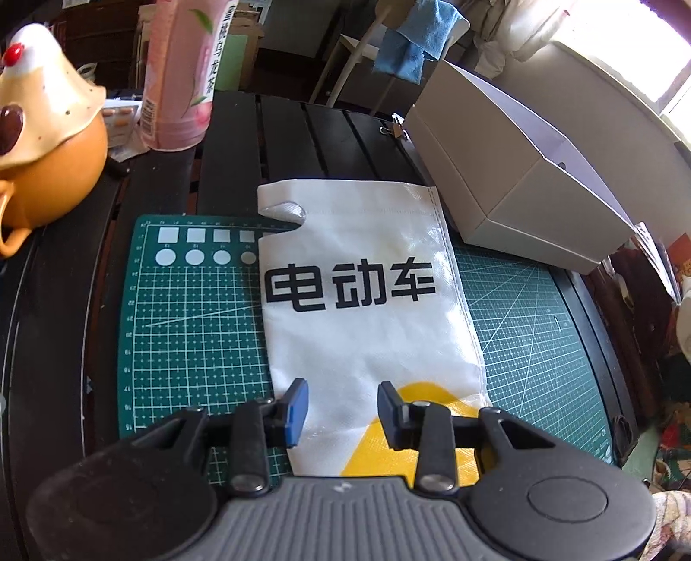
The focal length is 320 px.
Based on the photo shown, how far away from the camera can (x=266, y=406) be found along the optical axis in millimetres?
98

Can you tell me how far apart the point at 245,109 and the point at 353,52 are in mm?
873

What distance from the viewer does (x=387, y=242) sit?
21.4cm

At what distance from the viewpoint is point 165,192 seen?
200 mm

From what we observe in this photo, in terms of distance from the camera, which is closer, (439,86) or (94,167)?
(94,167)

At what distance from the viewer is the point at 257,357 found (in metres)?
0.17

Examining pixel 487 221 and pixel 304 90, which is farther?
pixel 304 90

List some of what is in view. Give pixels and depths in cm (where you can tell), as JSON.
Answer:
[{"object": "grey open cardboard box", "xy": [518, 173], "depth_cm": 21.5}, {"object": "dark slatted table", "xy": [302, 138], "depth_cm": 29.8}, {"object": "white shopping bag", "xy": [363, 302], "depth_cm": 20.2}, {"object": "pink bottle", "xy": [182, 74], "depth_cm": 16.2}, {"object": "green cutting mat", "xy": [194, 311], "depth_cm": 16.7}, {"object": "orange ceramic pot", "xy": [48, 143]}]

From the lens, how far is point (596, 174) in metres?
0.35

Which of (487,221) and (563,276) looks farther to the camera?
(563,276)

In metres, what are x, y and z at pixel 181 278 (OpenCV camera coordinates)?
(-0.097, -0.020, 0.173)

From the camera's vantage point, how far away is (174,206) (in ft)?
0.65

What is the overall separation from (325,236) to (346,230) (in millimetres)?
15

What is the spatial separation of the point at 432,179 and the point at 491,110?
11.4cm

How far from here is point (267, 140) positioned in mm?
275

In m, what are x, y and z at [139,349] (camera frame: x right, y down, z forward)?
(-0.108, 0.019, 0.144)

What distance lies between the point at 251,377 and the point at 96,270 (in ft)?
0.40

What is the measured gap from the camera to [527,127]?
1.215 feet
